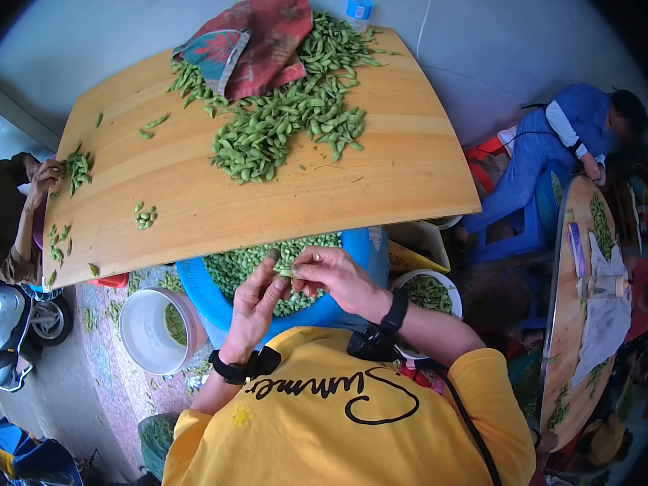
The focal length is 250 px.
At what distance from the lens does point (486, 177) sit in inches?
46.96

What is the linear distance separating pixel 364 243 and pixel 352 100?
29.9 cm

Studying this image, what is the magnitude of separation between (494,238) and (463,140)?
0.636 meters

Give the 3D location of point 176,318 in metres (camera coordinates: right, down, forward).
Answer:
(-0.676, 0.338, 0.959)

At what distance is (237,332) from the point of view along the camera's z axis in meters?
0.287

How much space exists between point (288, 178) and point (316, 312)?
12.39 inches

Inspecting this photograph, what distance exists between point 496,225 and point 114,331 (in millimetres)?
2247

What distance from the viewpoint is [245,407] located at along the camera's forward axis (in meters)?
0.180

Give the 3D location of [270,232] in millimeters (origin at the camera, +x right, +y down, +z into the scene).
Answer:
(-81, -17, 371)

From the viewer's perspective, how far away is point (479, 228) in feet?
3.676

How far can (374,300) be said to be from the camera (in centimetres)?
30.2

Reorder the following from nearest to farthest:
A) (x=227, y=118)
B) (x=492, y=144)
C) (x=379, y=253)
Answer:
1. (x=227, y=118)
2. (x=379, y=253)
3. (x=492, y=144)

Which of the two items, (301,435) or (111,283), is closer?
(301,435)

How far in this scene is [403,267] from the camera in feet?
3.016

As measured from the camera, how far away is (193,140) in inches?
15.01

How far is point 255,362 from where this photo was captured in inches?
12.83

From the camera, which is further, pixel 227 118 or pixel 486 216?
pixel 486 216

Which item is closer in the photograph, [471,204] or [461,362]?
[461,362]

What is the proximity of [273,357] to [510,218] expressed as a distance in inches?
62.91

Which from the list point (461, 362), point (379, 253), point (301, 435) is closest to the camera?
point (301, 435)

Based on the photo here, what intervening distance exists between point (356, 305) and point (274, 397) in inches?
6.21

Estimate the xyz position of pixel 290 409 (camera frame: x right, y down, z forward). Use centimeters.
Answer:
(-2.7, 14.2, 17.7)

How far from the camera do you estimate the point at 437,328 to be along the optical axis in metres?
0.299
